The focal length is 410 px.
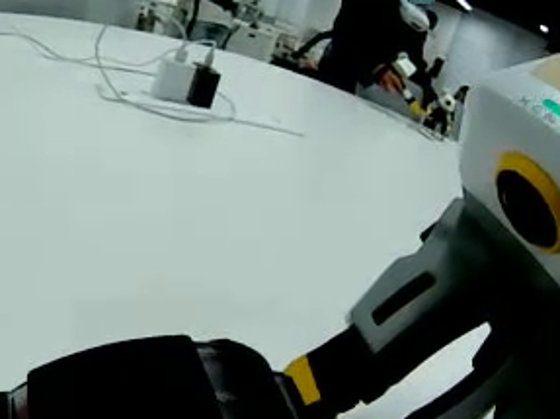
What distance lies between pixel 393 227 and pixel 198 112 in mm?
282

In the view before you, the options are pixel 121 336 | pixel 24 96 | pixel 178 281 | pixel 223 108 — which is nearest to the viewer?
pixel 121 336

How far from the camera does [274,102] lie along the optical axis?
0.760 meters

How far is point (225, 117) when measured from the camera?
0.546 metres

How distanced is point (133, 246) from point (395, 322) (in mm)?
168

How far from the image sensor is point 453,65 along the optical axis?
5.984m

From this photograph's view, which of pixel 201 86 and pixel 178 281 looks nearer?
pixel 178 281

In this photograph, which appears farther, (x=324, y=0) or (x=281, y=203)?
(x=324, y=0)

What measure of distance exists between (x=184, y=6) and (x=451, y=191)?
8.276 ft

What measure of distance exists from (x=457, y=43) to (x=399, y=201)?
21.630 feet

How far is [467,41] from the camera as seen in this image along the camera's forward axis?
5.744 metres

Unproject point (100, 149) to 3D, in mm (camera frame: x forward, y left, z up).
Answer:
(331, 153, 55)

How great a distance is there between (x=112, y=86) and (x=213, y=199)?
24.4cm

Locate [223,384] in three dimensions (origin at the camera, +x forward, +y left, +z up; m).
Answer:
(0.083, 0.011, -0.038)

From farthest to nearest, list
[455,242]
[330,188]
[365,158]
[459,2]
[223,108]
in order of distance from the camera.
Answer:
[459,2] → [365,158] → [223,108] → [330,188] → [455,242]

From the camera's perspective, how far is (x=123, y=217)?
263 millimetres

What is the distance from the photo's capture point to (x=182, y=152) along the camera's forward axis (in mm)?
394

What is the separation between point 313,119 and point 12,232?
63.8 cm

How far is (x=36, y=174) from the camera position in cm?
26.0

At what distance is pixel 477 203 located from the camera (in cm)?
13.1

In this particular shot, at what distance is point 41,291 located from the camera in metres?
0.179

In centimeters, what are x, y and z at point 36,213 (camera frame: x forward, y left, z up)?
(22.6, 15.1, -0.1)

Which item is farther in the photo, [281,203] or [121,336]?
[281,203]
